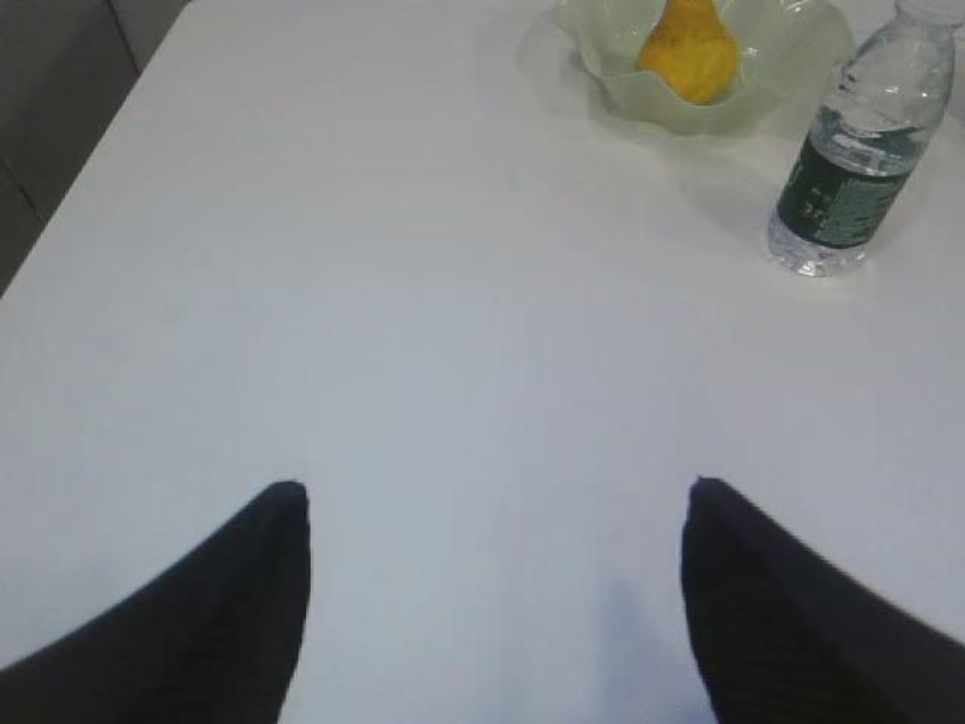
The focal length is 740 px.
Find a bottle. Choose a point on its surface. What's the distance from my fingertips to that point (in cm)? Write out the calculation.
Where the fingertips would meet: pixel (500, 556), depth ≈ 12.0 cm
Bottle: pixel (872, 128), depth ≈ 38.6 cm
Ahead = object depth − fingertip depth = 38.6 − 12.0 = 26.6 cm
Right of the fingertips ≈ 19.8 cm
Down from the fingertips ≈ -14.3 cm
Distance = √(ahead² + right² + down²) = √(26.6² + 19.8² + (-14.3)²) = 36.1 cm
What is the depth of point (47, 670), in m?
0.069
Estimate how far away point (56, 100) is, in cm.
113.4
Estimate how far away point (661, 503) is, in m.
0.368
